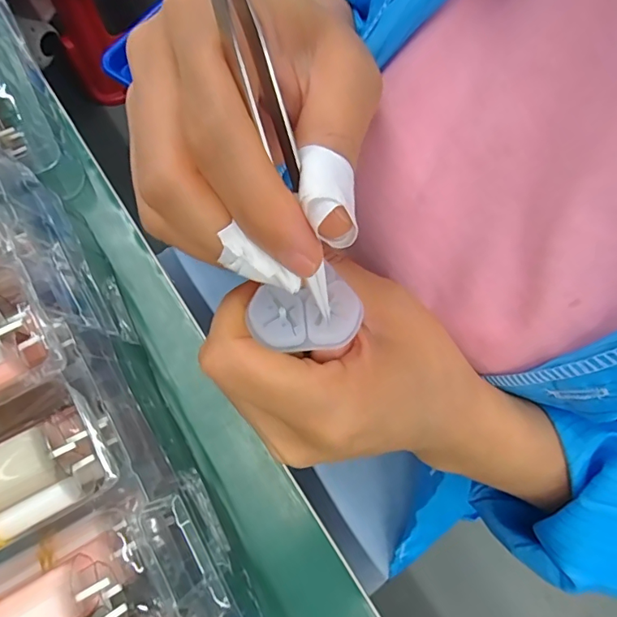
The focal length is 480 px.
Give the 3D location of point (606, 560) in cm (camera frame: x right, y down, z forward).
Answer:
(12.6, 10.7, 20.1)

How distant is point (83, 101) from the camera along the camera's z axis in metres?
1.142

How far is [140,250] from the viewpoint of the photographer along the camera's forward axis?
29.4cm

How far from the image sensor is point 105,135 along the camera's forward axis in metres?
1.148

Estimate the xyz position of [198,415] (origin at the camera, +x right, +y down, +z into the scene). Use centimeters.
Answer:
(-6.1, 6.0, 26.5)

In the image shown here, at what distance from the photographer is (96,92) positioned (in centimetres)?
114.4

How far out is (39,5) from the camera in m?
1.001

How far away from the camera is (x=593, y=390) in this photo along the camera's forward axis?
17.0cm

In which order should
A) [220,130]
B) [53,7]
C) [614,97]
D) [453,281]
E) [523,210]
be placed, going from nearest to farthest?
[220,130] < [614,97] < [523,210] < [453,281] < [53,7]

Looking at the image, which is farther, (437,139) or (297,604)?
(297,604)

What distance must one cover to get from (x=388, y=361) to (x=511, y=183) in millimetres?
81

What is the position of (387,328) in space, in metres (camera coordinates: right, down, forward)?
(0.028, 0.007, 0.170)

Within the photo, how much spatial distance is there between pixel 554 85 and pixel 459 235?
61 millimetres

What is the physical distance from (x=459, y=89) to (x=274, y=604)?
0.253 metres

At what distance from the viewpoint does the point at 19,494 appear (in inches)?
6.41

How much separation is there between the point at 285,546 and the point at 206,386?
9.6 cm

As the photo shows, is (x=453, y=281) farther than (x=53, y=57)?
No

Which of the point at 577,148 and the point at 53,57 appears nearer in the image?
the point at 577,148

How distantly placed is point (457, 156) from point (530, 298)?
0.202 ft

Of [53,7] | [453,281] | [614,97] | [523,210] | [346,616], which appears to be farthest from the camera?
[53,7]

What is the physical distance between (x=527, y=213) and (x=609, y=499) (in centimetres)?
12.1

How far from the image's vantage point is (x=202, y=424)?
26.4 centimetres

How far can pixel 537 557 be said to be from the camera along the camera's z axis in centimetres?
22.5
